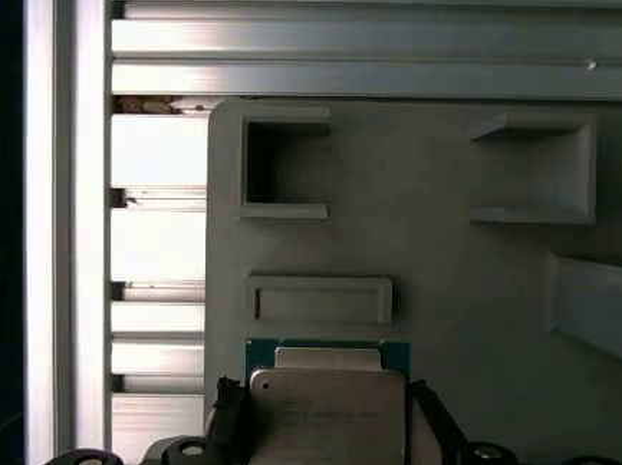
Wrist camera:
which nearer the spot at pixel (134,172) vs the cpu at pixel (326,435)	the cpu at pixel (326,435)
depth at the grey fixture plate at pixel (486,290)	23.8 centimeters
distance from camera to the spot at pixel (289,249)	23.5 centimeters
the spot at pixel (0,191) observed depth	103.7 centimeters
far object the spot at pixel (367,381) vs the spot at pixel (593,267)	the spot at pixel (593,267)
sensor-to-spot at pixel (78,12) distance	23.4 centimeters
